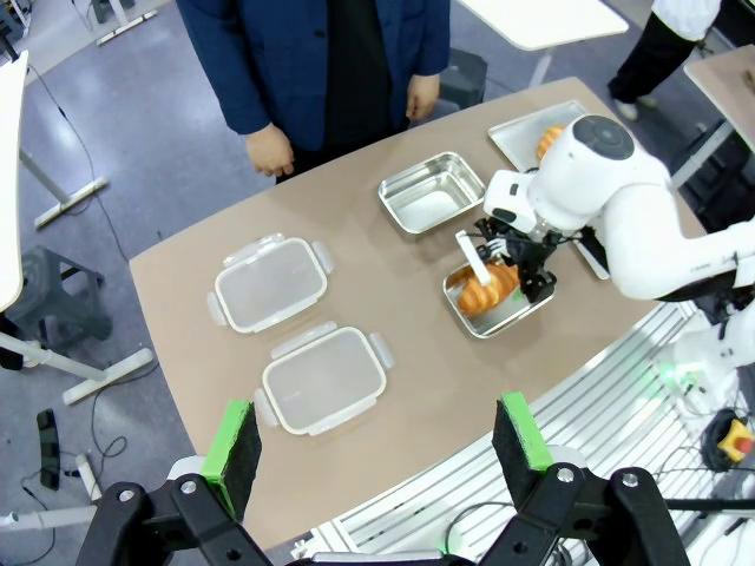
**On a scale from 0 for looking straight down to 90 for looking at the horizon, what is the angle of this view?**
About 22 degrees.

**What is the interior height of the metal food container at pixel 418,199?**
About 5.3 centimeters.

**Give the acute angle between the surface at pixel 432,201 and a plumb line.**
About 87 degrees.

